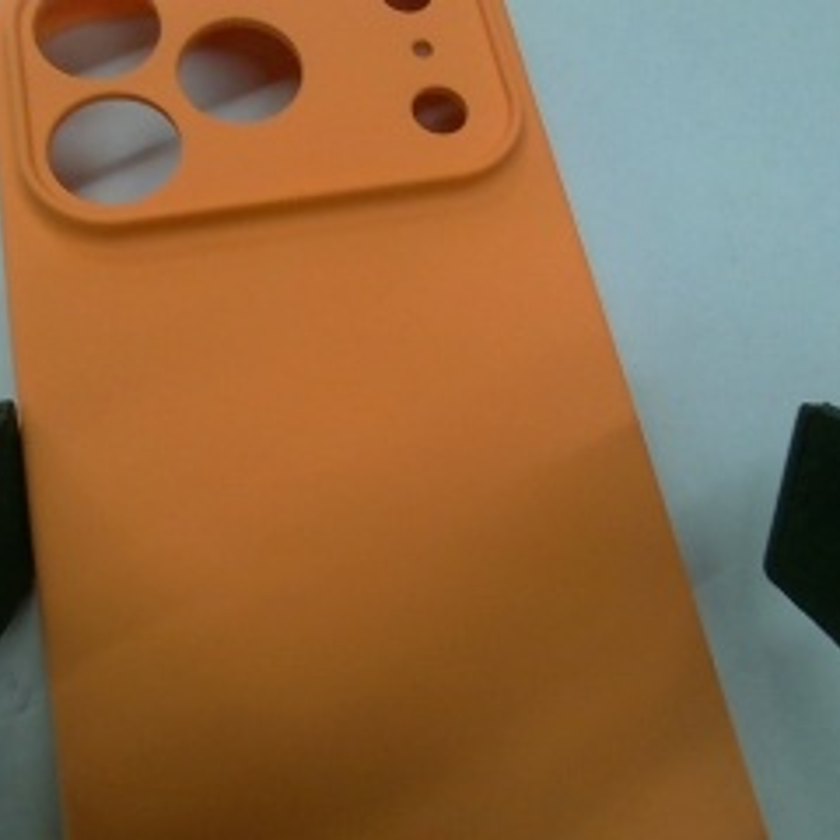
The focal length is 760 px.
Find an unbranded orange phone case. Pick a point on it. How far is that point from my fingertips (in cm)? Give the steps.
Where the fingertips would meet: at (387, 463), depth ≈ 11.2 cm
Unbranded orange phone case: at (348, 526), depth ≈ 8.9 cm
Forward = object depth - fingertip depth = 8.9 - 11.2 = -2.3 cm
Right of the fingertips ≈ -0.7 cm
Down from the fingertips ≈ 0.6 cm
Distance = sqrt(forward^2 + right^2 + down^2) = sqrt((-2.3)^2 + (-0.7)^2 + 0.6^2) = 2.5 cm
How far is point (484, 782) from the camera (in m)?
0.082
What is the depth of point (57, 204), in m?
0.095
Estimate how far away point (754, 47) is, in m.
0.126
